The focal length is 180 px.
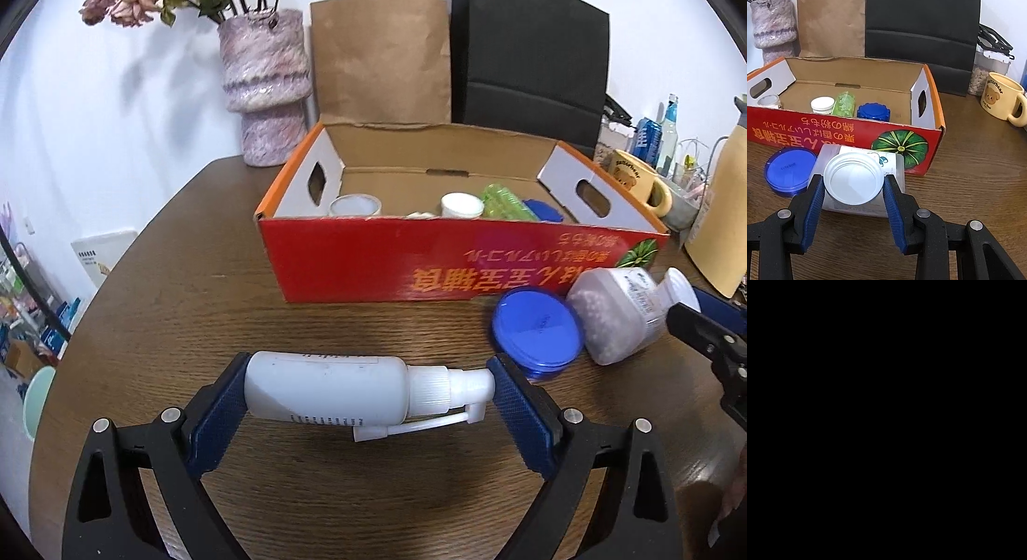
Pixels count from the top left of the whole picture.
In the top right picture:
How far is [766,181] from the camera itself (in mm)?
167

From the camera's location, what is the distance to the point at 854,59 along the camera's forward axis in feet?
1.137

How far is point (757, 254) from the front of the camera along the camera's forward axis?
11.2cm

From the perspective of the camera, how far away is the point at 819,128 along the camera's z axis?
0.183 metres

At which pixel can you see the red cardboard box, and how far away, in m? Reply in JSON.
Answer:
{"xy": [826, 134], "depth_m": 0.187}

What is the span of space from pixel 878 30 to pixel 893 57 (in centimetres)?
7.0

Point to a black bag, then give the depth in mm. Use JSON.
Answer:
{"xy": [921, 18], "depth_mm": 319}

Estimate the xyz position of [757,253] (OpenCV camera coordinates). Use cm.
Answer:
(-11.2, 11.0, 11.3)

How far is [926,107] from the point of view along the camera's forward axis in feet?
0.798

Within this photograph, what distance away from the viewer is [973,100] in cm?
40.1

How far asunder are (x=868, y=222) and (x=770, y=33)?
1.601 feet

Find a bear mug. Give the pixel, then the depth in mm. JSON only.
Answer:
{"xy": [1002, 100], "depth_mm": 324}

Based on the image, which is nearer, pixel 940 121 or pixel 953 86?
pixel 940 121

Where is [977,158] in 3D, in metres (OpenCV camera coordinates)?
(0.137, 0.028, 0.249)

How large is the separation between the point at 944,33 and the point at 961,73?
0.099 meters

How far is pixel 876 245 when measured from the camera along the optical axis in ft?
0.479

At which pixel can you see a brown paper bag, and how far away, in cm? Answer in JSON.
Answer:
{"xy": [831, 18], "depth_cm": 36.7}

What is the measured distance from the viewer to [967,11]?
0.290 meters

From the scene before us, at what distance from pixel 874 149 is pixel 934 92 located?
0.112m

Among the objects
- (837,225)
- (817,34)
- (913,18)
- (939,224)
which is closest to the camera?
(939,224)

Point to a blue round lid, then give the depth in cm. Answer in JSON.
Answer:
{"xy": [791, 168], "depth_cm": 17.9}

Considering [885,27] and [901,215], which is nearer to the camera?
[901,215]
